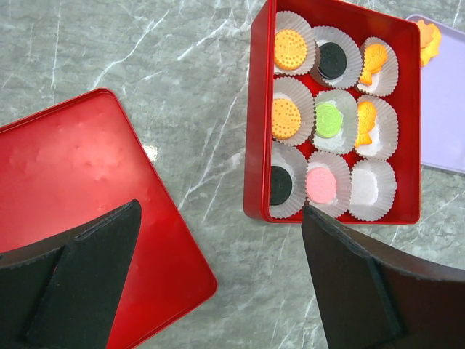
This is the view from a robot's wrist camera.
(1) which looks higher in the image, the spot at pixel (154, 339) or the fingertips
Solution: the fingertips
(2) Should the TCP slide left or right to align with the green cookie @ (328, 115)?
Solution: right
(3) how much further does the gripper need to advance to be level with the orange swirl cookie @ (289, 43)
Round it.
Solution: 0.26 m
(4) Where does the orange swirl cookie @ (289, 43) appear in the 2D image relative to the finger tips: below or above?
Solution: above
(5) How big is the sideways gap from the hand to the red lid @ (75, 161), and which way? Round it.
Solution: left by 0.15 m
